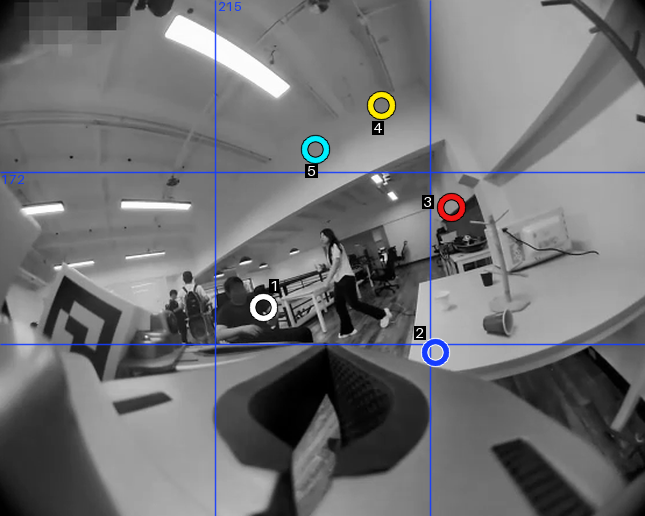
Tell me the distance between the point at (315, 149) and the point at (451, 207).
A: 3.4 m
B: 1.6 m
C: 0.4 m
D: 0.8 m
A

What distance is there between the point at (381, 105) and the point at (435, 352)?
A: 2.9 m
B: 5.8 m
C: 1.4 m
A

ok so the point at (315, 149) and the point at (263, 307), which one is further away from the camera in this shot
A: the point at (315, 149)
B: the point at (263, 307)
A

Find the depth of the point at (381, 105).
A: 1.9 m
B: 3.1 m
A

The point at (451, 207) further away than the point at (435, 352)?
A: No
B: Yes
B

